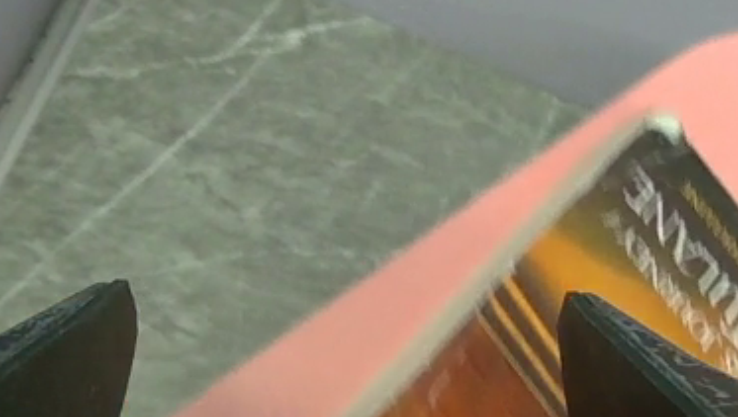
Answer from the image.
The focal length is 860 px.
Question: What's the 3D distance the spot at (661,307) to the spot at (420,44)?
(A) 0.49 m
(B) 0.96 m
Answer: (A) 0.49 m

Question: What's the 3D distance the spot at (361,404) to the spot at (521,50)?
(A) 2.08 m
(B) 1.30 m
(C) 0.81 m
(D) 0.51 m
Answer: (D) 0.51 m

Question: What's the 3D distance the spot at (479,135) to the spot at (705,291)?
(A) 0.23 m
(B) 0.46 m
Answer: (B) 0.46 m

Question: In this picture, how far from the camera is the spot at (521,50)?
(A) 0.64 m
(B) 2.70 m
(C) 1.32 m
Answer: (A) 0.64 m

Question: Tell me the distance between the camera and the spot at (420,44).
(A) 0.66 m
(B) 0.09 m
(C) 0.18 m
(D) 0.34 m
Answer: (A) 0.66 m

